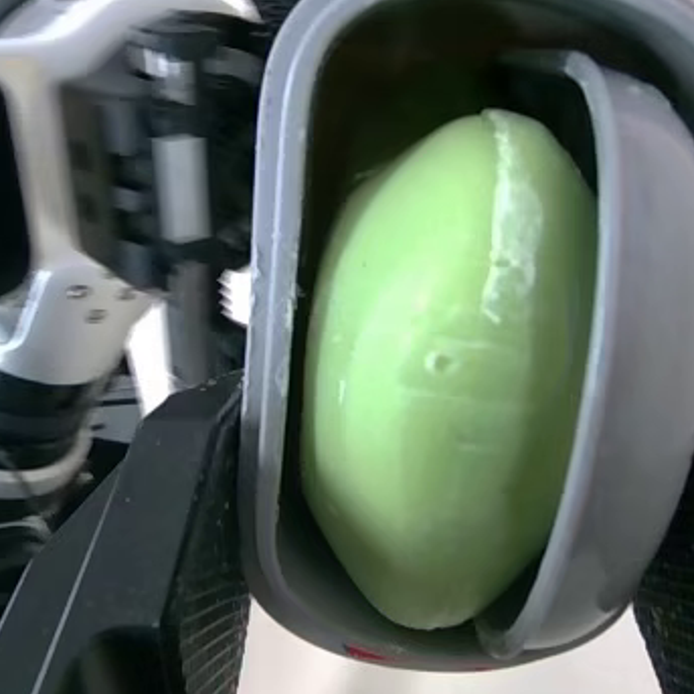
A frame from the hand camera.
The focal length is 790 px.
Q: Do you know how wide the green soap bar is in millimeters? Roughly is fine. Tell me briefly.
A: Probably around 23 mm.
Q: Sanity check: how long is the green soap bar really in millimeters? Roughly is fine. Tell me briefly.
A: 44 mm, roughly.
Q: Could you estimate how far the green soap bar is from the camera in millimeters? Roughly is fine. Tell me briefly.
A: 58 mm, roughly.
